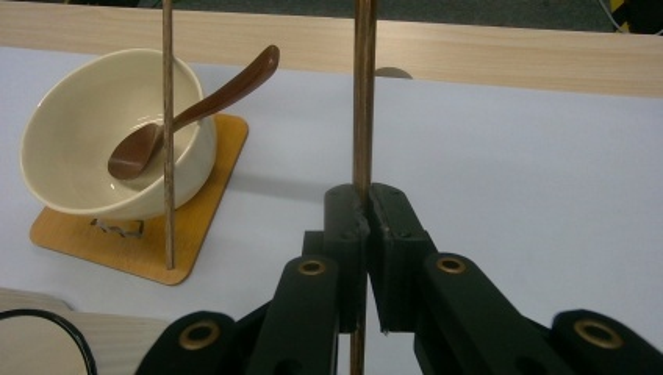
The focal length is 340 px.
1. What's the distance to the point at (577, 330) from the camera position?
5.6 centimetres.
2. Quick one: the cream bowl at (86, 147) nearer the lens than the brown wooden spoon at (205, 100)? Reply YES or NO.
NO.
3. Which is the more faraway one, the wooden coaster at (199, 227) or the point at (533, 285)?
The wooden coaster at (199, 227).
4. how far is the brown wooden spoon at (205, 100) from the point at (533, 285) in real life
22.9 centimetres.
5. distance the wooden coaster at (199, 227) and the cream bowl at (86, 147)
10.3 centimetres.
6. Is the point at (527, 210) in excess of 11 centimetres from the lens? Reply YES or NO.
YES.
